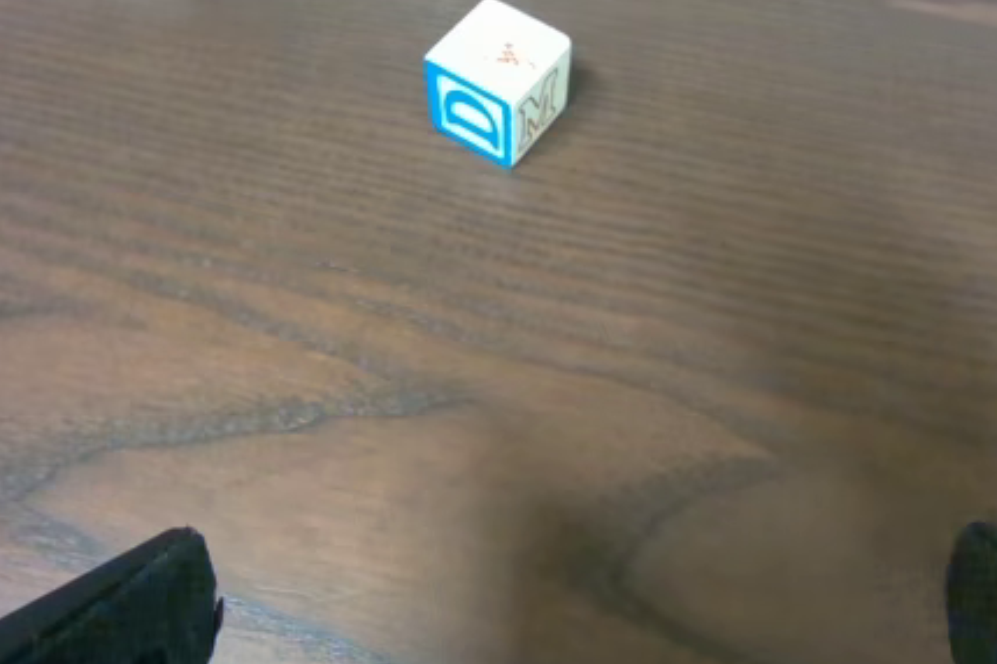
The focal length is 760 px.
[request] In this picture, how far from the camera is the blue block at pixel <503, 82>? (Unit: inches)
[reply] The depth is 8.0 inches.
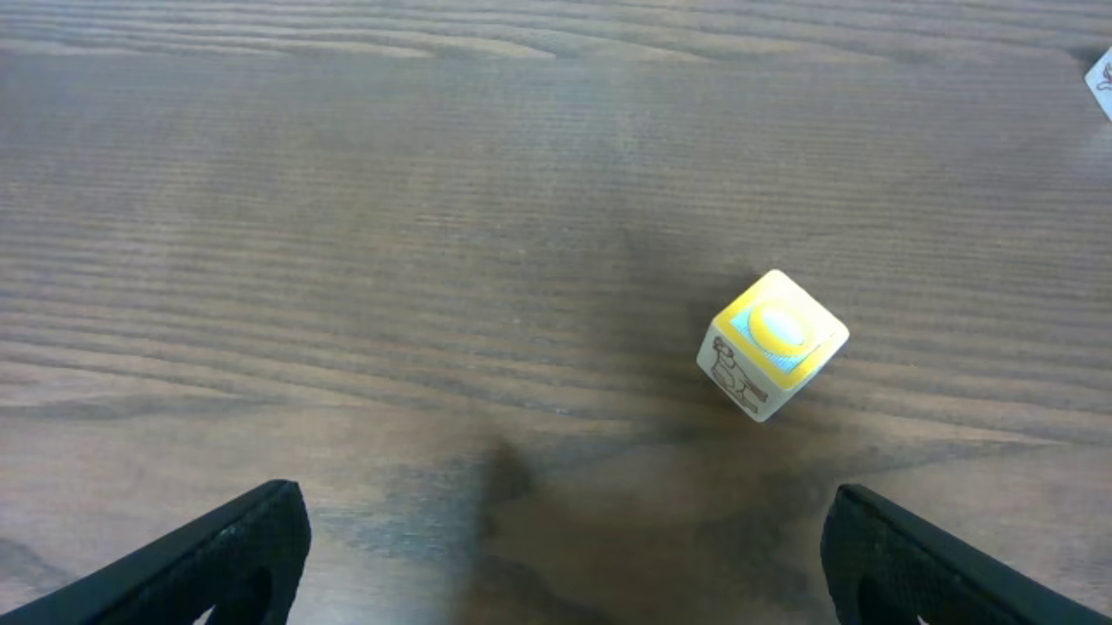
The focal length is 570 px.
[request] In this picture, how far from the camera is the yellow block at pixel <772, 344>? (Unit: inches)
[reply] The depth is 6.4 inches.
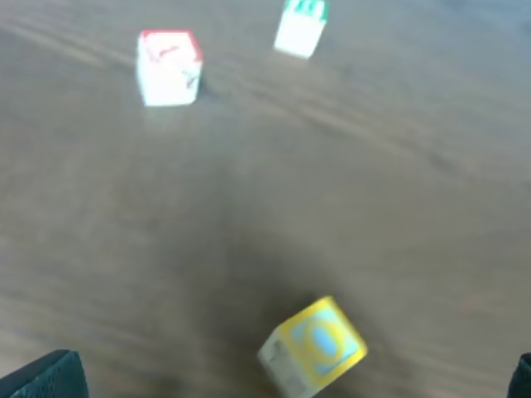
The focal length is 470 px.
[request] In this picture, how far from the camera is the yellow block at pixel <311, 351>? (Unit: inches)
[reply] The depth is 7.4 inches.
